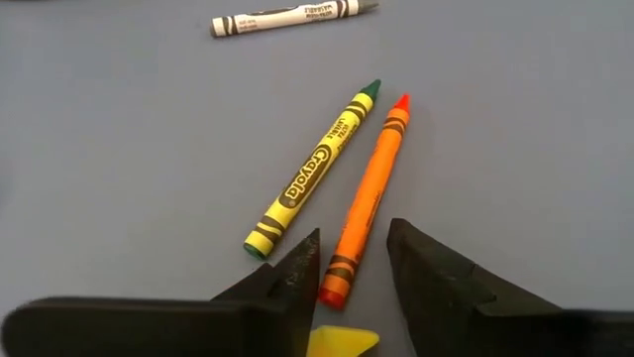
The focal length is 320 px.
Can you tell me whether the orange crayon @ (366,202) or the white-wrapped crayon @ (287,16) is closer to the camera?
The orange crayon

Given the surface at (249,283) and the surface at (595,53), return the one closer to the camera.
The surface at (249,283)

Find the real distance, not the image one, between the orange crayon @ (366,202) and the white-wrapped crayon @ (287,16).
0.113 metres

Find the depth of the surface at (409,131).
0.130 metres

